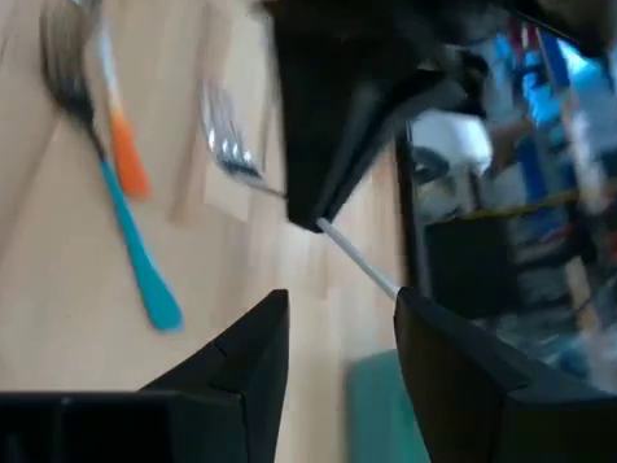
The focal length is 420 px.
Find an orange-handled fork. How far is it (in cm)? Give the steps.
Pixel: (132, 177)
Edges: (98, 45), (138, 197)
Size in the image = sqrt((138 - 98)^2 + (197 - 45)^2) = 157 px
Physical size: about 9.2 cm
Depth = focal length * physical size / size in the image = 420 * 9.2 / 157 = 24.6 cm
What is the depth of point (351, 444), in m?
0.320
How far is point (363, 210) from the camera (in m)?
0.455
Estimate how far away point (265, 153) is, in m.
0.342
